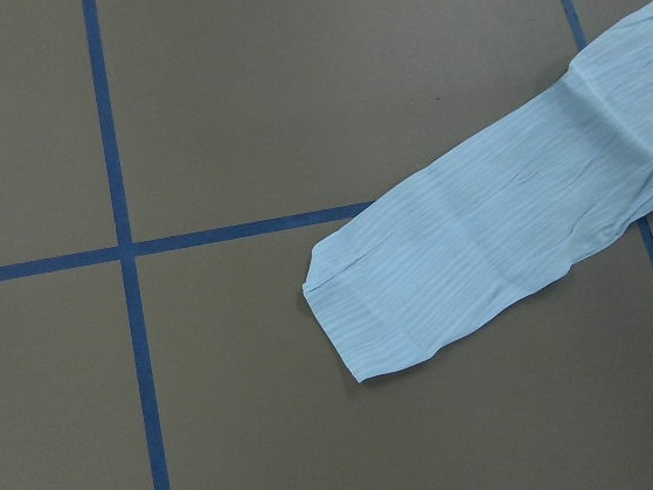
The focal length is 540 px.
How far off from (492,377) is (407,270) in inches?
3.92

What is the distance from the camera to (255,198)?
0.405 metres

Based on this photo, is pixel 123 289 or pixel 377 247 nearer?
pixel 123 289

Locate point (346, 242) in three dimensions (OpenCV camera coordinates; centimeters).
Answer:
(1.5, -0.2, 40.6)

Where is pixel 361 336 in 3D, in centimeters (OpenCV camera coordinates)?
(2.5, 6.5, 39.0)

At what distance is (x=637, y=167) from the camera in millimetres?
452

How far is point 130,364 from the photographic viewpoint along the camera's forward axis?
36.5 centimetres

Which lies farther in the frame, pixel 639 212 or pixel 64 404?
pixel 639 212

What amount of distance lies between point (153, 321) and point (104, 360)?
0.041m

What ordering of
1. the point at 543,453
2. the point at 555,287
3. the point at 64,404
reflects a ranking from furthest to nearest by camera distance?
the point at 555,287
the point at 543,453
the point at 64,404

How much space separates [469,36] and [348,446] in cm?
34.4

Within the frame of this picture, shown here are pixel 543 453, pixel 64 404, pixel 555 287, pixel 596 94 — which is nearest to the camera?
pixel 64 404

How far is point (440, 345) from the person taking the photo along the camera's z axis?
0.396 metres

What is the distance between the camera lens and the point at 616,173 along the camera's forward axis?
45.0 cm

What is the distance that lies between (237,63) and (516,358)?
1.020 feet

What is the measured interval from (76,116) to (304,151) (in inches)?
6.72

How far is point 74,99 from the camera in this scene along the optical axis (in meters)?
0.401

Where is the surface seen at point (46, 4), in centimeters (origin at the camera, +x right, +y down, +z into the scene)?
(-21.6, -18.6, 41.4)

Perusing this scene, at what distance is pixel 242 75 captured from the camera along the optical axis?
42.6 centimetres

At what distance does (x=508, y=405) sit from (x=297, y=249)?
0.192m

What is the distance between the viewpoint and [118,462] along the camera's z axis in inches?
13.81

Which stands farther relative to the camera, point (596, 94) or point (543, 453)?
point (596, 94)

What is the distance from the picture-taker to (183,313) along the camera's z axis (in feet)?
1.242
